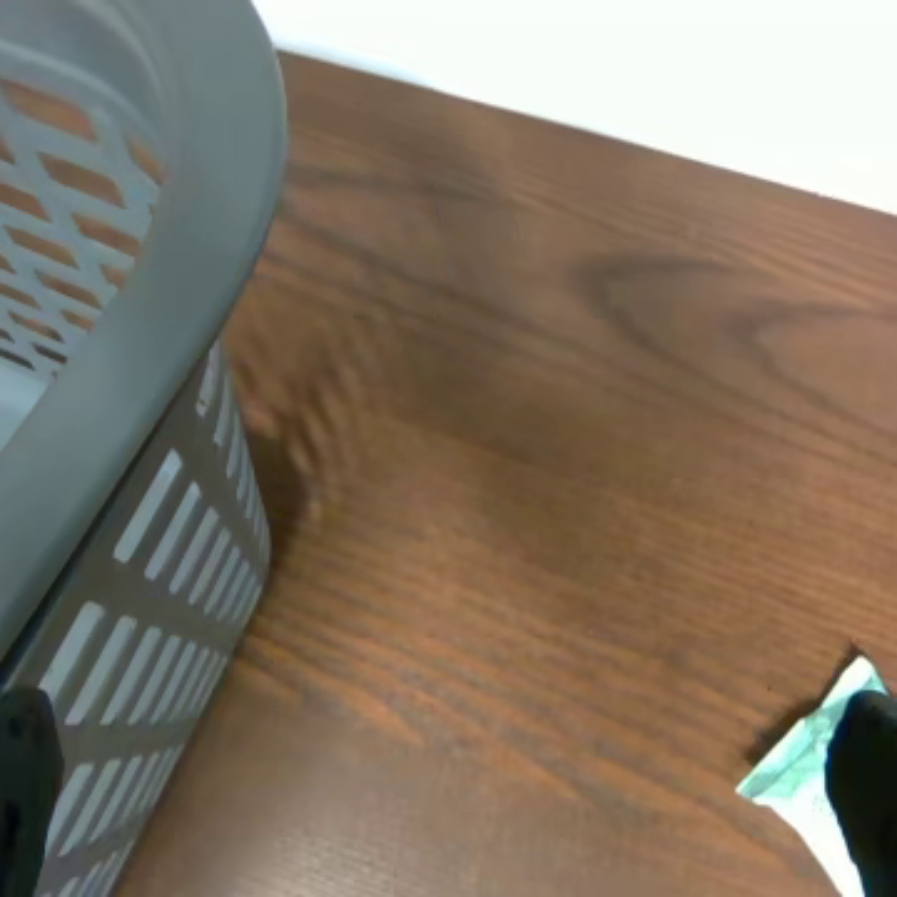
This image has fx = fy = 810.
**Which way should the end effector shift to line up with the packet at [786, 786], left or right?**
right

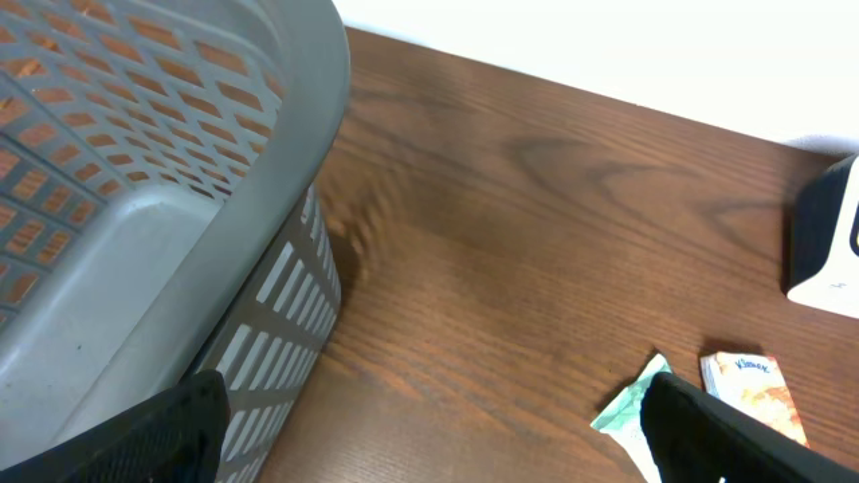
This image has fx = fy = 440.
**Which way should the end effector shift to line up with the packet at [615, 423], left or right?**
right

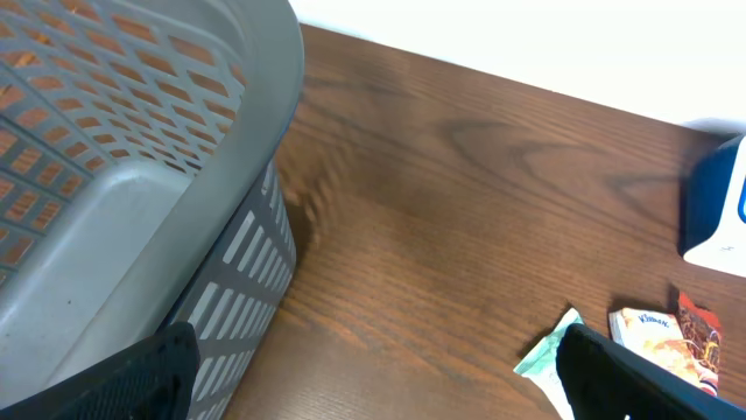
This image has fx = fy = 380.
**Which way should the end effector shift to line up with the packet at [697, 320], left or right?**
right

